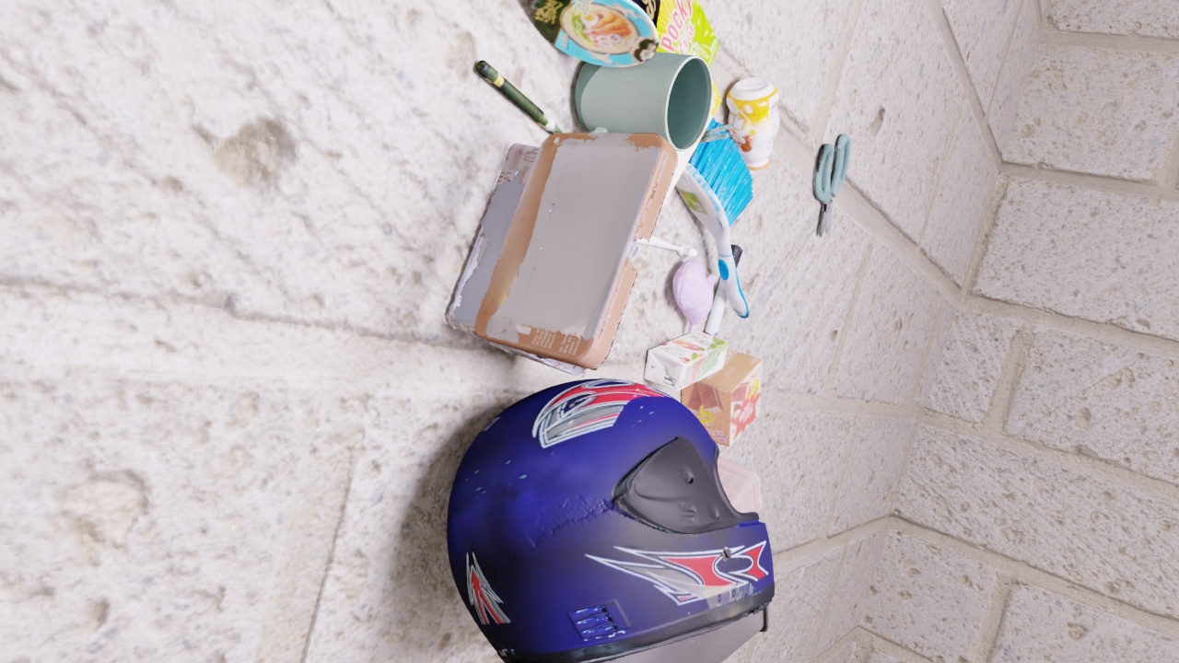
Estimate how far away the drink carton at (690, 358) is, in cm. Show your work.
Opposite edges: (645, 380), (724, 341)
Real size across the line of sight ≈ 11.2 cm
Size in the image = √((724 - 645)² + (380 - 341)²) = 88 px
Focal length ≈ 850 px
Distance from the camera = focal length · real size / size in the image = 850 · 11.2 / 88 = 108.2 cm
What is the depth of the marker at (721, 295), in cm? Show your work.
Opposite edges: (736, 245), (710, 335)
Real size across the line of sight ≈ 12.8 cm
Size in the image = √((736 - 710)² + (335 - 245)²) = 94 px
Distance from the camera = focal length · real size / size in the image = 850 · 12.8 / 94 = 115.7 cm
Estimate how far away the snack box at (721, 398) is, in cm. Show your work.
Opposite edges: (696, 416), (762, 360)
Real size across the line of sight ≈ 11.8 cm
Size in the image = √((762 - 696)² + (416 - 360)²) = 87 px
Distance from the camera = focal length · real size / size in the image = 850 · 11.8 / 87 = 115.3 cm
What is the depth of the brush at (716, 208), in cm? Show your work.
Opposite edges: (682, 174), (748, 316)
Real size across the line of sight ≈ 19.4 cm
Size in the image = √((748 - 682)² + (316 - 174)²) = 157 px
Distance from the camera = focal length · real size / size in the image = 850 · 19.4 / 157 = 105.0 cm
